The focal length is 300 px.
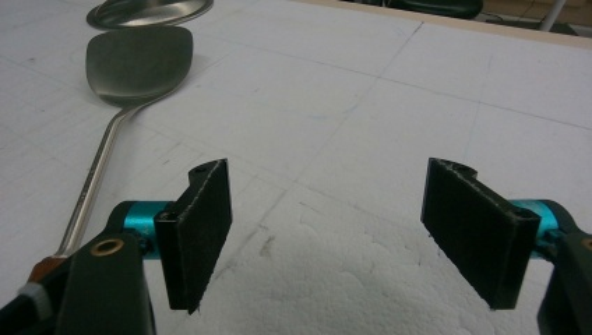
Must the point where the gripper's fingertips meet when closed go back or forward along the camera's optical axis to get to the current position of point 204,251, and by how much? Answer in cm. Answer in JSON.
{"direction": "back", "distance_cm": 3.3}

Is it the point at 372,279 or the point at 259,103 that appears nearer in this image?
the point at 372,279

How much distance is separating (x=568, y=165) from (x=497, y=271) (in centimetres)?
13.8

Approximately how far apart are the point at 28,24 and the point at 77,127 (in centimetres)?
26.2

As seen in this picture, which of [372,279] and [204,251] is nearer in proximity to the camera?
[204,251]

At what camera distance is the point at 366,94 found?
0.716 feet

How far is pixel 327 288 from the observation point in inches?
4.74

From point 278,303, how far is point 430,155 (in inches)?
4.55

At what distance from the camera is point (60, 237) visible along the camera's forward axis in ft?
0.464

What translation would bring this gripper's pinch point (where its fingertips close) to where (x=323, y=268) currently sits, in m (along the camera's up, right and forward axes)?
(-0.036, 0.003, 0.014)

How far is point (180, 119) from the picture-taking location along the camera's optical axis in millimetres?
206

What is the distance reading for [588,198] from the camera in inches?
5.75

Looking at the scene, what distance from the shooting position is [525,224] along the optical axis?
2.54 inches

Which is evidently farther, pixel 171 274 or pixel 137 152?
pixel 137 152

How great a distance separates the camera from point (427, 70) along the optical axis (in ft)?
0.786

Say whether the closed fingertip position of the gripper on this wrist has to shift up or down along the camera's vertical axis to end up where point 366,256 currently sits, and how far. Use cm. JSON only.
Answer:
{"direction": "down", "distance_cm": 3.2}

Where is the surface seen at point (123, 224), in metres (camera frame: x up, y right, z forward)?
(-0.014, -0.041, 0.072)

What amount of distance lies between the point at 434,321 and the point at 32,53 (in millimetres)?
392

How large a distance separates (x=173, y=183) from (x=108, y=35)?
16.4 cm

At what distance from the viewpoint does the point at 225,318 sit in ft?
0.373

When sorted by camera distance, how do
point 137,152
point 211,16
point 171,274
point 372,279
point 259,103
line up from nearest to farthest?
point 171,274 < point 372,279 < point 137,152 < point 259,103 < point 211,16

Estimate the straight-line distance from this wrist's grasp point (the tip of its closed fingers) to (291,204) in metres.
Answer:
0.042

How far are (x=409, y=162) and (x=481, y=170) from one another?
0.037 m

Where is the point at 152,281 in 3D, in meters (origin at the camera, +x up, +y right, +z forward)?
(-0.039, -0.049, 0.103)

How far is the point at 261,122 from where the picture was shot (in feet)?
0.655

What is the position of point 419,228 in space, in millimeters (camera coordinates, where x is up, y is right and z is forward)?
(-28, 57, 138)

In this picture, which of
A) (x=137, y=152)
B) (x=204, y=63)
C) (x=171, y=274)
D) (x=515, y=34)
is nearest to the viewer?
(x=171, y=274)
